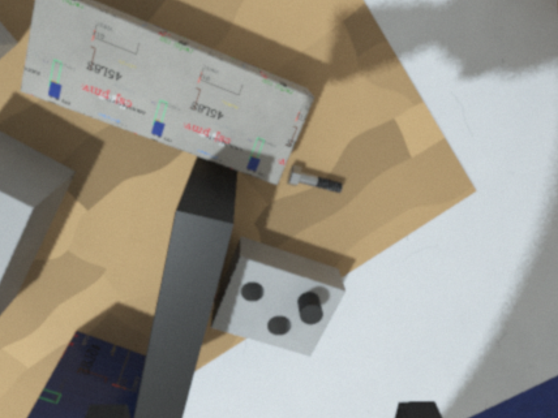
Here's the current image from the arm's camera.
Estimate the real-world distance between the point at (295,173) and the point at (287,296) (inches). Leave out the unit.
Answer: 3.4
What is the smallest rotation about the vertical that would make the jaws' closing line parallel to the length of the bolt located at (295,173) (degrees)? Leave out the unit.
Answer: 16
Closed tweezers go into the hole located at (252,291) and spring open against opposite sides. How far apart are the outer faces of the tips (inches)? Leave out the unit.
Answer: 0.6
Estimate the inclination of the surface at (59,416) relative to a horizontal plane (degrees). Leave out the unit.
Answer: 90
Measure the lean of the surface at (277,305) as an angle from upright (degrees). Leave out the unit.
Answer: 90
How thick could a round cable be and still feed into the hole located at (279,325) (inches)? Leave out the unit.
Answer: 0.7
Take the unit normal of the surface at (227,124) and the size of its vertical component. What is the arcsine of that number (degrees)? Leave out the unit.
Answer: 90
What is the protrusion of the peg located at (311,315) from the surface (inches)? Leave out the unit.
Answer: 0.7
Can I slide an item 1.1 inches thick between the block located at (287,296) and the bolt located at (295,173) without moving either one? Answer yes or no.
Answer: Yes.
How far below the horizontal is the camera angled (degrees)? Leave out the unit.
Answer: 68
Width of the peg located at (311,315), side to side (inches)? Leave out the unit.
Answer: 0.6
